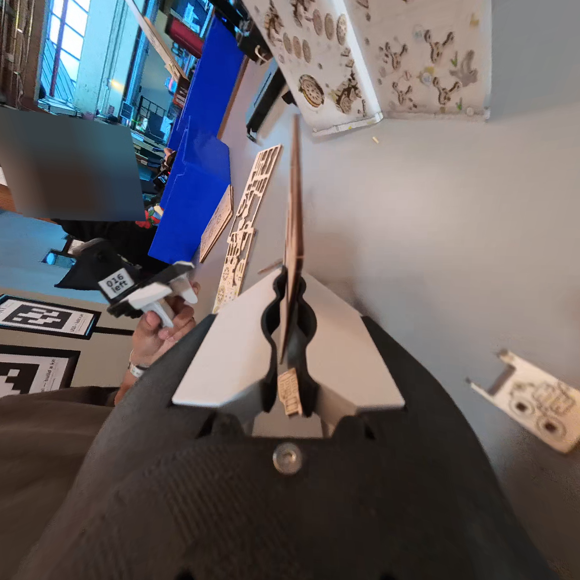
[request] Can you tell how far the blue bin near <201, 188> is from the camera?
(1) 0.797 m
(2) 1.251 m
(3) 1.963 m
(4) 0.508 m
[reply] 4
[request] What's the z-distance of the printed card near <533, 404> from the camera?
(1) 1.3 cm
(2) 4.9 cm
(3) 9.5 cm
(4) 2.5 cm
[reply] 3
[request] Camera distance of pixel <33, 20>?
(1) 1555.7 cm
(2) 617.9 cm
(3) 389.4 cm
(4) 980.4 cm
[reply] 3
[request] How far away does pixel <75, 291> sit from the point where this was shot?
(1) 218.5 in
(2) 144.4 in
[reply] 2
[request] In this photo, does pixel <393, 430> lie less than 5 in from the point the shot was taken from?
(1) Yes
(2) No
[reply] 1
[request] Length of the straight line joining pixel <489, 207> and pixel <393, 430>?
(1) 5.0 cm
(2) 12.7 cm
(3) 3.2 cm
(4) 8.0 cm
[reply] 2
